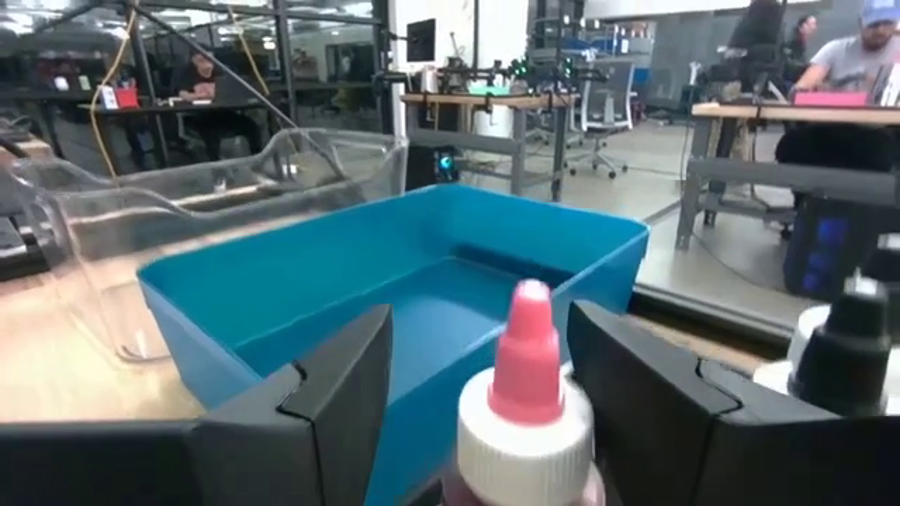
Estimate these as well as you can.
[request] How far must the fingertips go to be at the pink cap seen at (523, 394)?
[reply] 0.9 inches
[request] In the gripper's own coordinates, how far up or down is the small bottle seen at (523, 465) from its approach axis?
[reply] 0.5 inches down
